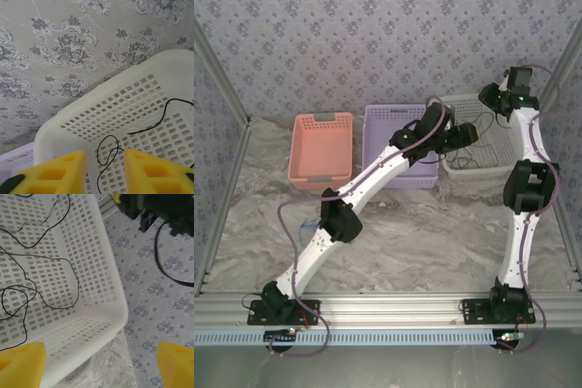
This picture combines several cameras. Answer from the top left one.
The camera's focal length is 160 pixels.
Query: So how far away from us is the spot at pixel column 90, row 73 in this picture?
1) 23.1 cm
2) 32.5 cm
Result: 1)
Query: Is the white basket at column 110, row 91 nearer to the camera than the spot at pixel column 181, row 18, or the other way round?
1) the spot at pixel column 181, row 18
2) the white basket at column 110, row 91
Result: 1)
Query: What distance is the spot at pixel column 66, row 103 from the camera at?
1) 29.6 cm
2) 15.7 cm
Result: 1)
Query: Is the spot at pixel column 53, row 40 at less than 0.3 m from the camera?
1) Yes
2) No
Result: 1)
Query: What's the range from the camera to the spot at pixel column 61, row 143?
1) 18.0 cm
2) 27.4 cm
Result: 2)
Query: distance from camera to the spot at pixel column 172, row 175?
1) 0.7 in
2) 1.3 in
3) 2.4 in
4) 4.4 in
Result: 3)
